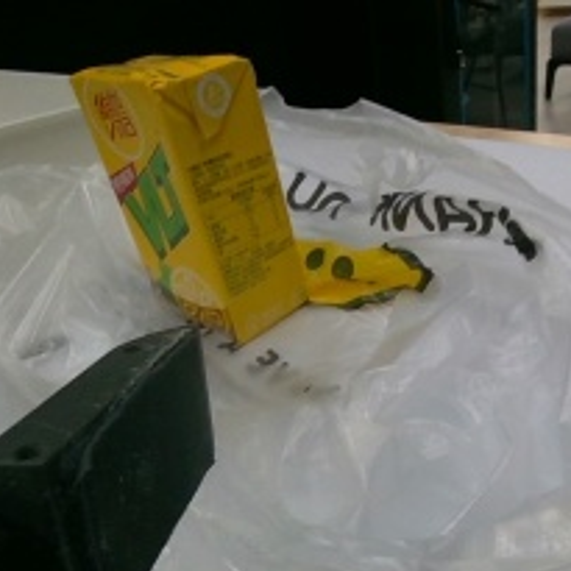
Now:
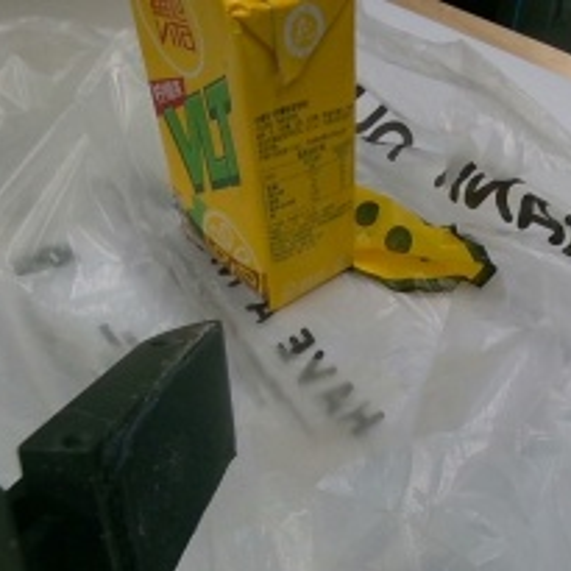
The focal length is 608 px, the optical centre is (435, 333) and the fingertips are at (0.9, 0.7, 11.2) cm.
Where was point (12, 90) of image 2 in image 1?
[6, 220]
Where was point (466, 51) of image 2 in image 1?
[366, 106]
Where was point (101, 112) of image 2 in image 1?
[80, 224]
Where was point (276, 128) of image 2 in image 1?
[208, 176]
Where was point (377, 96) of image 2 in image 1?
[315, 174]
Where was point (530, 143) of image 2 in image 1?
[428, 156]
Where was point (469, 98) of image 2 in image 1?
[375, 140]
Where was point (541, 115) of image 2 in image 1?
[433, 134]
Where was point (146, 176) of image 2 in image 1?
[123, 268]
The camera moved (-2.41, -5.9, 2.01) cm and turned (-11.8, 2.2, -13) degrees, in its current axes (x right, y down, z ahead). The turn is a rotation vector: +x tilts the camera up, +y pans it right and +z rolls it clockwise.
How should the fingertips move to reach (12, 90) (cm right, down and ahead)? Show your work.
Match in image 1: (6, 220)
Lens distortion: small
Corrected for the turn = (6, 220) rotated by (11.8, -2.2, 13) degrees = (-11, -32)
Disparity in y = -32 - 90 = -122 px
Pixels from centre = -32 - 333 = -365 px
Depth = (focal length * move down - pixels from centre * move ahead) / disparity = (608 * (-5.9) - (-365) * 2.01) / (-122) = (-3587.2 - (-733.65)) / (-122) = -2853.55 / (-122) = 23.4 cm
Right of the camera ~ -16.5 cm
Down from the camera ~ -9.5 cm
From the fingertips = (right, down, depth) - fingertips = (-16.5, -9.5, 23.4) - (0.9, 0.7, 11.2) = (-17.4, -10.2, 12.2) cm
Is that point where the fingertips would close? no
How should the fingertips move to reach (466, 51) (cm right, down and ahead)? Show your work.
Match in image 1: (366, 106)
Lens distortion: small
Corrected for the turn = (366, 106) rotated by (11.8, -2.2, 13) degrees = (408, -65)
Disparity in y = -65 - 51 = -116 px
Pixels from centre = -65 - 333 = -398 px
Depth = (focal length * move down - pixels from centre * move ahead) / disparity = (608 * (-5.9) - (-398) * 2.01) / (-116) = (-3587.2 - (-799.98)) / (-116) = -2787.22 / (-116) = 24.0 cm
Right of the camera = (x - centre x) * depth / focal length = (466 - 435) * 24.0 / 608 = 1.2 cm
Down from the camera = (y - centre y) * depth / focal length = (51 - 333) * 24.0 / 608 = -11.1 cm
From the fingertips = (right, down, depth) - fingertips = (1.2, -11.1, 24.0) - (0.9, 0.7, 11.2) = (0.3, -11.8, 12.8) cm
Is that point where the fingertips would close? no
